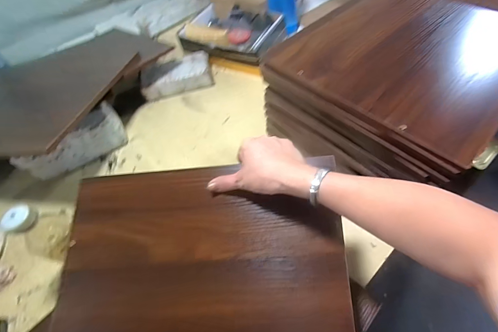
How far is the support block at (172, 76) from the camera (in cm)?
85.5
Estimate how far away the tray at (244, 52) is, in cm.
92.9
